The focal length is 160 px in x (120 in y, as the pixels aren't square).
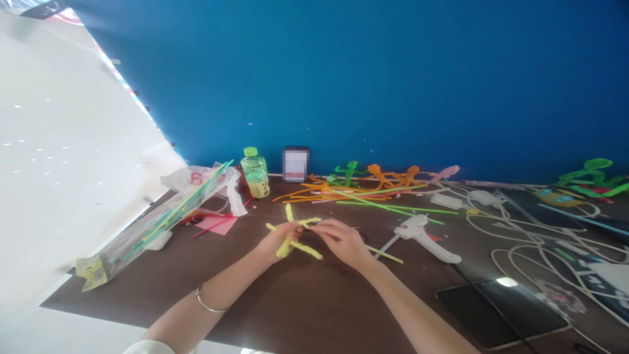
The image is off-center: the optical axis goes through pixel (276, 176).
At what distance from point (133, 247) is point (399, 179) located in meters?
0.746

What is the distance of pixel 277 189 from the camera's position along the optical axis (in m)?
0.515

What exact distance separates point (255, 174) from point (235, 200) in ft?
0.329

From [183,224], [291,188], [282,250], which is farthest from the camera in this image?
[291,188]

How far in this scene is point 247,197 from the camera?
0.487 metres

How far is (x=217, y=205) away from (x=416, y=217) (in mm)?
535

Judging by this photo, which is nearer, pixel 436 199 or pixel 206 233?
pixel 206 233

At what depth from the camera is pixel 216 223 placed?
41.0 centimetres

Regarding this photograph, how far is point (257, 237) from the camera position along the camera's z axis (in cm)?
37.4

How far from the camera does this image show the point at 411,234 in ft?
1.137

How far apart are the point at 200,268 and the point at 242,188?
279 millimetres

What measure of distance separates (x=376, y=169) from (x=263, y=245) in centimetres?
42.5

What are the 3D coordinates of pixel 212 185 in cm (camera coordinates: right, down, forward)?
(-17.7, 3.3, 43.1)

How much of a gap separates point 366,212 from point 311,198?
15.3 centimetres

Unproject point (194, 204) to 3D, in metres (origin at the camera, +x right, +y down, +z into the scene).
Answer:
(-0.215, 0.095, 0.407)

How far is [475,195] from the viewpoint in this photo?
1.500 ft

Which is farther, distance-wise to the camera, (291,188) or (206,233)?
(291,188)

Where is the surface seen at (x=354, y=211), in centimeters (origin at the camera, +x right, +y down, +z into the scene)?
(21.1, 12.6, 42.8)

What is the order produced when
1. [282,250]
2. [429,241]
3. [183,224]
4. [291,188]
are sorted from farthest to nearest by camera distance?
[291,188] > [183,224] > [429,241] > [282,250]

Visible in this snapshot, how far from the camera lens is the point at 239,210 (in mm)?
393

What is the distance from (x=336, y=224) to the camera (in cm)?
30.2

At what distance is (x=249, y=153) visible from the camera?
356 millimetres

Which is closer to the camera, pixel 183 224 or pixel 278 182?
pixel 183 224
